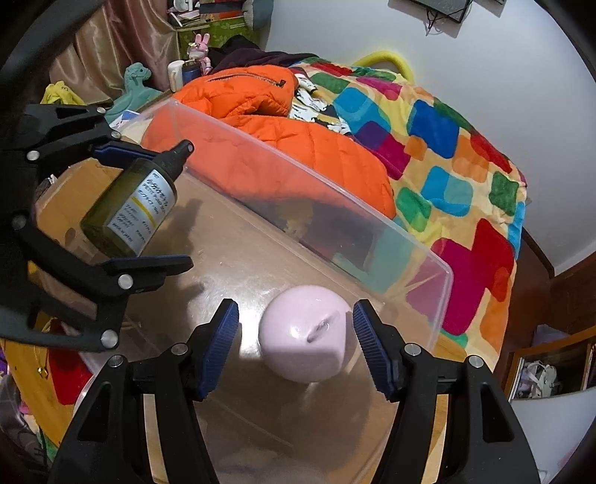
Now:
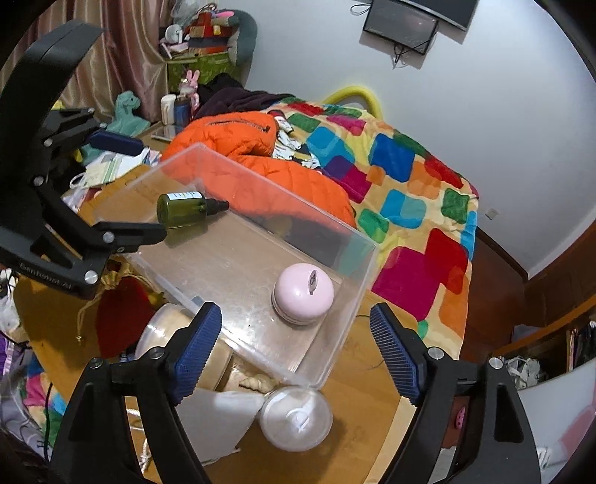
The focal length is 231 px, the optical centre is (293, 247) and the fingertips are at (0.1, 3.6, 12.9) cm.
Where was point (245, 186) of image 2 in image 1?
[245, 159]
